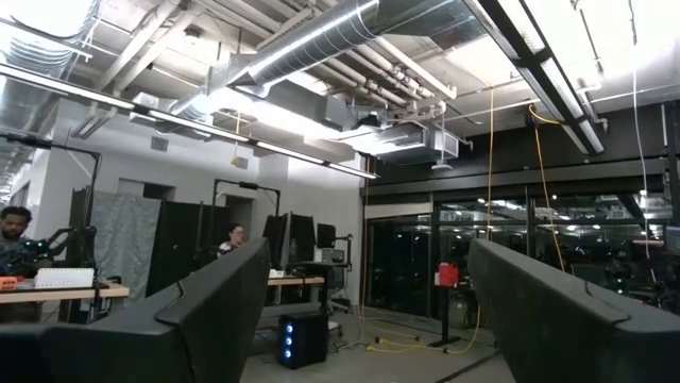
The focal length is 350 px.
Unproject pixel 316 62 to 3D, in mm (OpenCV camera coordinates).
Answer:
(-210, -1062, 2752)

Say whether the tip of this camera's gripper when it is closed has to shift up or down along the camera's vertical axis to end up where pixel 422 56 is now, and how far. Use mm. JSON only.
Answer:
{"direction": "up", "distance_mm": 1357}

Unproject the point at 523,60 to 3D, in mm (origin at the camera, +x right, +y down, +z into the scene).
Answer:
(1037, -770, 1951)

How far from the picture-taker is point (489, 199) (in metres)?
4.872

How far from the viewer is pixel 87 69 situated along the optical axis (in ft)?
12.744

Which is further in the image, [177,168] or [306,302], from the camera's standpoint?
[177,168]

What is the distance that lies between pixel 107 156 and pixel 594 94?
20.982 feet

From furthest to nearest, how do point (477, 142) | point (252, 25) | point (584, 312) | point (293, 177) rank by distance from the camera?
point (293, 177), point (477, 142), point (252, 25), point (584, 312)

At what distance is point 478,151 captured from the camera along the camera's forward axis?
498.4 cm

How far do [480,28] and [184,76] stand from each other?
3.358m

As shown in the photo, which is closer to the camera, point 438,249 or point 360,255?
point 438,249

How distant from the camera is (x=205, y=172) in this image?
5.415 m

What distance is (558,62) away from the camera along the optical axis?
2000 millimetres

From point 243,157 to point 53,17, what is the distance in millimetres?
3145

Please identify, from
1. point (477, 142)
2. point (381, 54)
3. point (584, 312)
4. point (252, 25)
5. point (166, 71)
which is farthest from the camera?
point (477, 142)

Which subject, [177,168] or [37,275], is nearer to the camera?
[37,275]

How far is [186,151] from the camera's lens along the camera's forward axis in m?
5.389

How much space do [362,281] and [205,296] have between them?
5.980 meters

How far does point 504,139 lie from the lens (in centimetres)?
477.6

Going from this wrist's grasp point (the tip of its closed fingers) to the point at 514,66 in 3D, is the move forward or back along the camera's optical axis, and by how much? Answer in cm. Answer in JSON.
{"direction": "forward", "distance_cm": 192.5}

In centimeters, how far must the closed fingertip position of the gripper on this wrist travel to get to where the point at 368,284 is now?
597.5

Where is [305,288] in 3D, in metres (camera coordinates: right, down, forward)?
(-0.403, 1.030, 3.764)

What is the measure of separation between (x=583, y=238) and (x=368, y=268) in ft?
10.429

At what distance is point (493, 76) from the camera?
3577 millimetres

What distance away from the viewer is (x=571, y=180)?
13.456 ft

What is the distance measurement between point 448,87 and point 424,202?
2.151 meters

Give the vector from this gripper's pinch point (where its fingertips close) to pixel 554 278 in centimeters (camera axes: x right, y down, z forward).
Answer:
(3.7, -0.1, -3.5)
